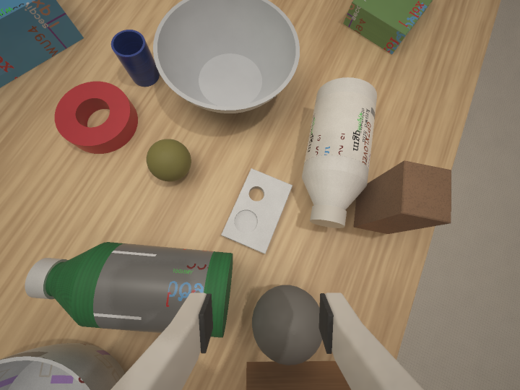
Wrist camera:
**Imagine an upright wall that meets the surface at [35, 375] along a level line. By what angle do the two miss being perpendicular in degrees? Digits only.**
0

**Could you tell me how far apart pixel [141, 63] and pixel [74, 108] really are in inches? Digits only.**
3.1

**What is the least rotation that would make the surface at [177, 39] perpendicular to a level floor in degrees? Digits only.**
30

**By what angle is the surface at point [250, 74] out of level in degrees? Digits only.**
0

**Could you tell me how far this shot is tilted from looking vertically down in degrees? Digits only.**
14

